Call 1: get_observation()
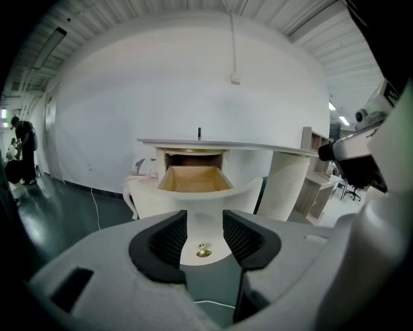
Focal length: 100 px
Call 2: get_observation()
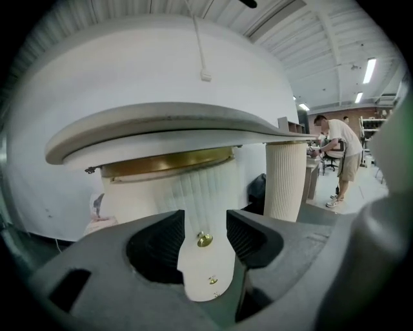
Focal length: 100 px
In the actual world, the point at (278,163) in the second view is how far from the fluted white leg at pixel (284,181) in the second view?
13.7 centimeters
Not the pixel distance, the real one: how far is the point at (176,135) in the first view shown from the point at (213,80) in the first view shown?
62.5 centimeters
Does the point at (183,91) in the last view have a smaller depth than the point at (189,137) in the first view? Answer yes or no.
yes
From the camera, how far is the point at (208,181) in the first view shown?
46.2 centimeters
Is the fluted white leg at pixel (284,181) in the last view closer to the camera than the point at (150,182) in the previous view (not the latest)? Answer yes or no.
yes
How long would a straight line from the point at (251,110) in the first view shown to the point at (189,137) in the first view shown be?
66.5 centimeters
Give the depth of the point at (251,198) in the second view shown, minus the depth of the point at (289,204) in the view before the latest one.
33.8 centimeters
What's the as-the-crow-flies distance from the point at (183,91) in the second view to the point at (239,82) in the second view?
62.8 centimeters
